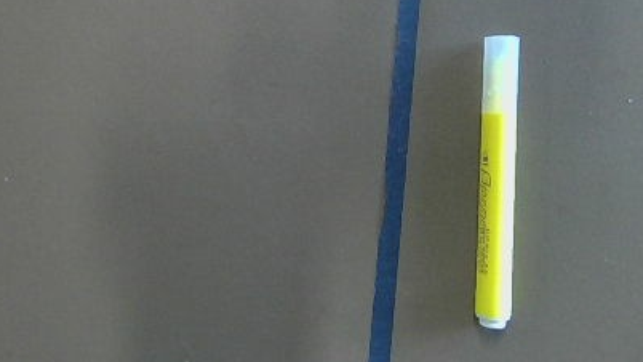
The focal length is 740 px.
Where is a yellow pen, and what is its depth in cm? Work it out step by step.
Position in the image: (493, 285)
Endpoints: (492, 329), (501, 36)
Apparent size = sqrt((501 - 492)^2 + (329 - 36)^2) = 293 px
True size: about 13.2 cm
Depth = focal length * true size / apparent size = 740 * 13.2 / 293 = 33.3 cm
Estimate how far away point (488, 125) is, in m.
0.336
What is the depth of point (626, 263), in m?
0.337
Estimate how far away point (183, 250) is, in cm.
36.8
